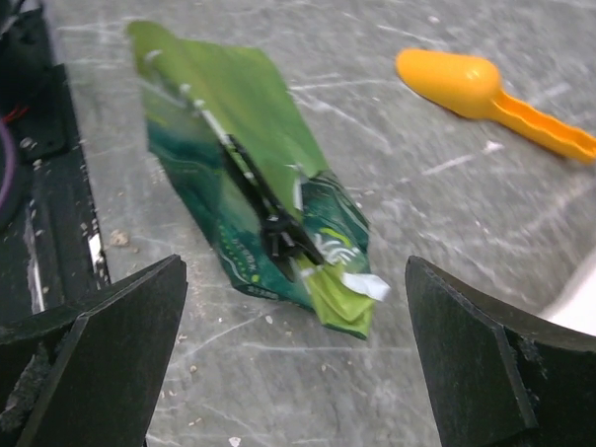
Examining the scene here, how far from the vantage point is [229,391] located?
34.8 cm

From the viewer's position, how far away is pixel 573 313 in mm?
252

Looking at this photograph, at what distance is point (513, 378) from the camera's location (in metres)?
0.07

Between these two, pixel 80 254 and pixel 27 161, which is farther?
pixel 27 161

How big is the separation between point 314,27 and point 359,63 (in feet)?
0.24

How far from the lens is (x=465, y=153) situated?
0.41 meters

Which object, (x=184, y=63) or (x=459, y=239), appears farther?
(x=459, y=239)

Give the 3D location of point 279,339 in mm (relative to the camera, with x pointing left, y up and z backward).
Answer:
(17, -107, -359)

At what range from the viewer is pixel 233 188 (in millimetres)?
237

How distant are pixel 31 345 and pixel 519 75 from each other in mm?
509

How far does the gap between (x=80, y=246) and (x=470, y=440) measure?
1.300 feet

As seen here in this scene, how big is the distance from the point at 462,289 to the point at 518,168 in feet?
1.17

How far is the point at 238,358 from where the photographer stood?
0.36m

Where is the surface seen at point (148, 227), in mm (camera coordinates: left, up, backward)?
(151, -4, -395)

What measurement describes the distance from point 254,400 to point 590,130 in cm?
44.6

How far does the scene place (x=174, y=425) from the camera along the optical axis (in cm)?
34.1

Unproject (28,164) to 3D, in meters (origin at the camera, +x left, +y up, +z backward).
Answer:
(0.288, 0.063, -0.417)

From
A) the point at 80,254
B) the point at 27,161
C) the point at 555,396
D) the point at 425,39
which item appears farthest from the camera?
the point at 425,39

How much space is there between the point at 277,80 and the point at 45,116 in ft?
0.97

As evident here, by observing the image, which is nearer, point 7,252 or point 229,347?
point 229,347

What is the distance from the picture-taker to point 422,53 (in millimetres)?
429

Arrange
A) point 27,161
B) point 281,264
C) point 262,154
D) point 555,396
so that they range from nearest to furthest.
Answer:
point 555,396
point 281,264
point 262,154
point 27,161

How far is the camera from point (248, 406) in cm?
34.4
